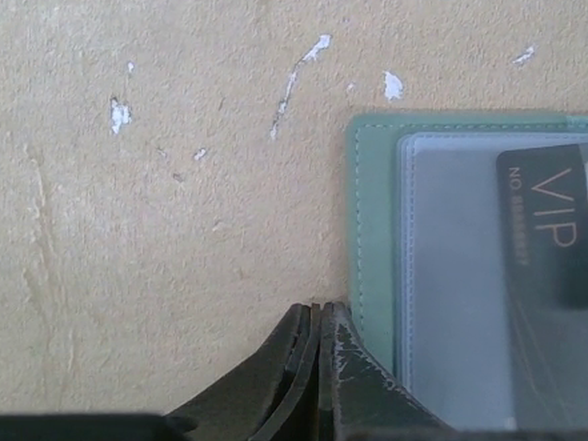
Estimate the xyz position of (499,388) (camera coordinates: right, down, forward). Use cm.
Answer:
(5.3, 4.3, 14.3)

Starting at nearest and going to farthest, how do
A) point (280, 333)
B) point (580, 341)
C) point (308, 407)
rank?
point (308, 407) < point (280, 333) < point (580, 341)

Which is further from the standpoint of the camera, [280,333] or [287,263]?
[287,263]

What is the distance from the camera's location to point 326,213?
15.2 centimetres

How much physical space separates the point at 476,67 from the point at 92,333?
0.404 feet

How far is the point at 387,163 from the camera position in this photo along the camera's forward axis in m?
0.149

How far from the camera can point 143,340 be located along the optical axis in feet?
0.509

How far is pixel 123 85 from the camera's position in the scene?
15.2 centimetres

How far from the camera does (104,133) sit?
0.501ft

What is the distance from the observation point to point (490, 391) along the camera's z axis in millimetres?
144

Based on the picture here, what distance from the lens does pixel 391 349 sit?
0.484 ft

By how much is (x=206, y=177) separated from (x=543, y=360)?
3.90 inches

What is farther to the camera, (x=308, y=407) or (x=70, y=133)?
(x=70, y=133)

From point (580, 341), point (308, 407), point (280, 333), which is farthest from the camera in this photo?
point (580, 341)

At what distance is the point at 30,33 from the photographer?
152 mm

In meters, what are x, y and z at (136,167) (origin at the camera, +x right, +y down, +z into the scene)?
(-0.040, -0.014, 0.153)

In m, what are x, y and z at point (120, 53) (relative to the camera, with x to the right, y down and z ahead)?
(-0.044, -0.043, 0.151)

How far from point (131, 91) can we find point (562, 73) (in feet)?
0.373

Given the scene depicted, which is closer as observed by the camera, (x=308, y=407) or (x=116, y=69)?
(x=308, y=407)

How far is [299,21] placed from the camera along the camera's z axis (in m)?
0.149

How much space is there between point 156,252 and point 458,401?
8.8 cm

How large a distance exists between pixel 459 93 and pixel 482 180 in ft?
0.080

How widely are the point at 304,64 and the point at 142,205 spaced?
2.21 inches
